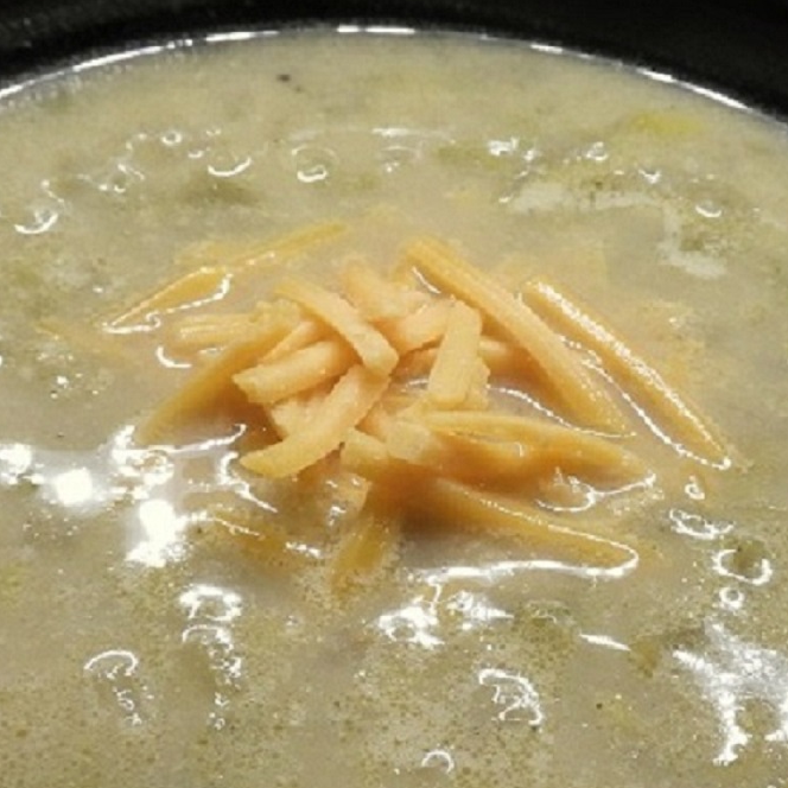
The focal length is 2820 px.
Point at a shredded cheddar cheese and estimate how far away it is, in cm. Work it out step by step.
Pixel: (419, 398)
Endpoints: (102, 325), (726, 458)
Span in the image = √((726 − 102)² + (458 − 325)²) = 638 px
Actual span ≈ 7.2 cm
Depth = focal length × actual span ÷ span in the image = 2820 × 7.2 ÷ 638 = 31.8 cm
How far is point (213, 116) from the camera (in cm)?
37.0
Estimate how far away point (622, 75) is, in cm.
38.7
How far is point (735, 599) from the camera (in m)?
0.310
